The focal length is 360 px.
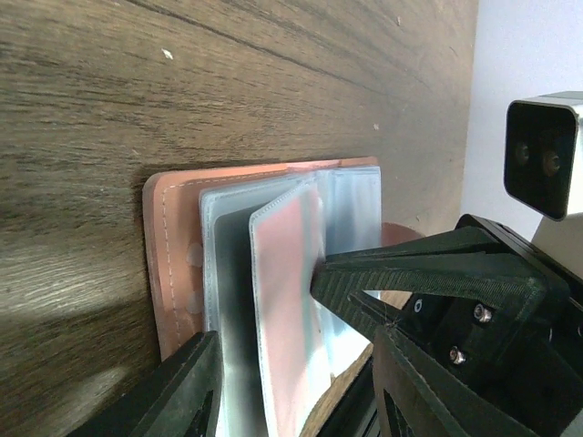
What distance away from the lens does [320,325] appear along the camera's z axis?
0.488 ft

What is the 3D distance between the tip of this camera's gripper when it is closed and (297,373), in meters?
0.04

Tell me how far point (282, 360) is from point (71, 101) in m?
0.09

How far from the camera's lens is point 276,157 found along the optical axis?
0.13 metres

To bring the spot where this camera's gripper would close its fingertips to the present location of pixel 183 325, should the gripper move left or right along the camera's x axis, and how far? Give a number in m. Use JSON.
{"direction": "left", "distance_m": 0.030}

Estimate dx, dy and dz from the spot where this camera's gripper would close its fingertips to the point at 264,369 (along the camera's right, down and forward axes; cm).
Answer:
(-1.0, 0.9, 1.1)

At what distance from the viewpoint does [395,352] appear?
0.08 metres

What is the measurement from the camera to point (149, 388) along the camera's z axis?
0.06 m

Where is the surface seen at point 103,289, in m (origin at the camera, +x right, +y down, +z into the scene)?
(-0.041, 0.014, 0.076)

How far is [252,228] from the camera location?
96 mm

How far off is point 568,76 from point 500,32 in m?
0.13

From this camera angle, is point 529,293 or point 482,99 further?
point 482,99

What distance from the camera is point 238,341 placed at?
10.4 cm

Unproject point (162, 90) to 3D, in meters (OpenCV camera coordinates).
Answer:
(-0.031, -0.031, 0.084)

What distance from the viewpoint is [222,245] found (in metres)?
0.09

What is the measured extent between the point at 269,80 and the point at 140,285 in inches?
3.01

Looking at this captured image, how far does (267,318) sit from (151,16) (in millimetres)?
83

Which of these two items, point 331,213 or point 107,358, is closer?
point 107,358

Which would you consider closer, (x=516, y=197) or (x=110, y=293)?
(x=110, y=293)

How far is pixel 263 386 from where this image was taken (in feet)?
0.35

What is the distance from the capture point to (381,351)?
88 millimetres

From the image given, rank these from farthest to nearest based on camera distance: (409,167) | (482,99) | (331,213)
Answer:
1. (482,99)
2. (409,167)
3. (331,213)

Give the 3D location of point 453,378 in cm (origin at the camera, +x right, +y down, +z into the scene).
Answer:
(2.9, 2.9, 6.4)

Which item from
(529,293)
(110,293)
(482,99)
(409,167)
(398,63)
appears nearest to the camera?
(110,293)

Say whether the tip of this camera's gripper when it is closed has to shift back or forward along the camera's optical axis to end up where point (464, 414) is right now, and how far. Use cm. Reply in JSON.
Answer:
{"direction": "back", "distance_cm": 4.1}

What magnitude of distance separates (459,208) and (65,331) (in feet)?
2.10

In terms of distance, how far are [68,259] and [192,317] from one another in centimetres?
3.7
